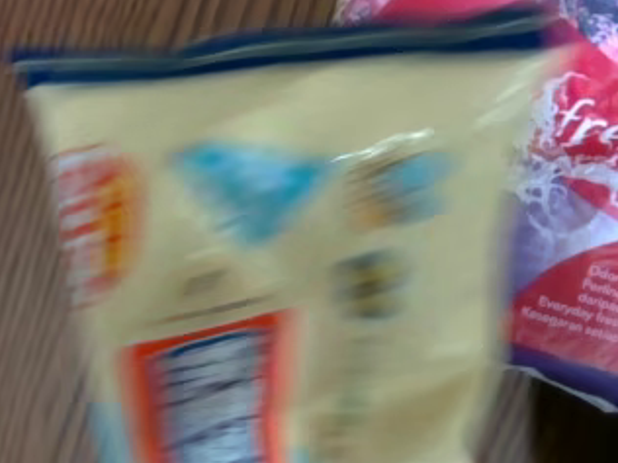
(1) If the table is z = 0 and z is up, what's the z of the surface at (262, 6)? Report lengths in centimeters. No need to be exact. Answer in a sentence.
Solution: It's 0 centimetres up.
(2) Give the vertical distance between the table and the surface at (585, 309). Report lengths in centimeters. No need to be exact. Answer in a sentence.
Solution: Its height is 5 centimetres.
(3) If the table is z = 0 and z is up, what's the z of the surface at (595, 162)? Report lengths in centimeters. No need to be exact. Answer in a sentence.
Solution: Its height is 5 centimetres.
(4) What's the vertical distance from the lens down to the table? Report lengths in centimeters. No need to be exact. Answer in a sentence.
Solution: The camera is at 24 centimetres.
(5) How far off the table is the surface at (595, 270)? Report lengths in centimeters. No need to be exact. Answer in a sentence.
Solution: It's 5 centimetres up.
